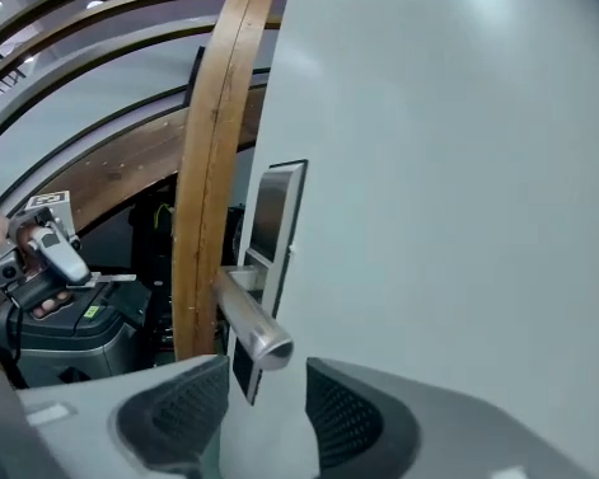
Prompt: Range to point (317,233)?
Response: The depth is 149 mm.

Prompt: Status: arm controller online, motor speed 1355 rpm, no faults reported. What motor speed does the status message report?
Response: The reported motor speed is 1355 rpm.

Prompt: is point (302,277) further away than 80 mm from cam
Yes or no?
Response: Yes.

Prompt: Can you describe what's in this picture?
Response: A gripper's two jaws are in front of a metal lever handle on a pale door, with a wooden frame beside it and a hand holding a device at the left.

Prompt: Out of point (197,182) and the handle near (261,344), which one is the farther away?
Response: My answer is point (197,182).

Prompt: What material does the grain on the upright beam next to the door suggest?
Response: Wood

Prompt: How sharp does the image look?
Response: Slightly soft and blurry

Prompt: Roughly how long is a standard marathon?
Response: A standard marathon is about 42.2 kilometres long.

